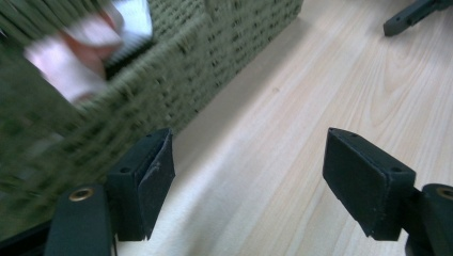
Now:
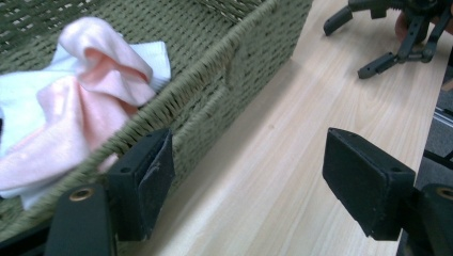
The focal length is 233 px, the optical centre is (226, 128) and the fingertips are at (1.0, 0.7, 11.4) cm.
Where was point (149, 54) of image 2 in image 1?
[128, 13]
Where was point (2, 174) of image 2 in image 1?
out of view
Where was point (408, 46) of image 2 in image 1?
out of view
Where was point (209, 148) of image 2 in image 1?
[197, 113]
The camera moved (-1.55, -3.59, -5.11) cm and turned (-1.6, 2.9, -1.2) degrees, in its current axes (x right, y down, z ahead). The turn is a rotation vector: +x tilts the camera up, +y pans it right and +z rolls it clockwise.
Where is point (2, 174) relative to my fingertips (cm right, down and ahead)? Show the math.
Same point in image 1: out of view, so can't triangulate
Estimated depth ~ 12.1 cm
Right of the camera ~ -11.8 cm
Down from the camera ~ 2.4 cm
From the fingertips = (right, down, depth) - fingertips = (-11.8, 2.4, 12.1) - (1.0, 0.7, 11.4) = (-12.8, 1.7, 0.7) cm
Would the fingertips close on that exact spot? no
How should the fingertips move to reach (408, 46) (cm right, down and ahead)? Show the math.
Same point in image 1: out of view, so can't triangulate
Estimated depth ~ 25.9 cm
Right of the camera ~ 20.5 cm
Down from the camera ~ -9.2 cm
From the fingertips = (right, down, depth) - fingertips = (20.5, -9.2, 25.9) - (1.0, 0.7, 11.4) = (19.5, -9.9, 14.5) cm
Would the fingertips close on that exact spot? no
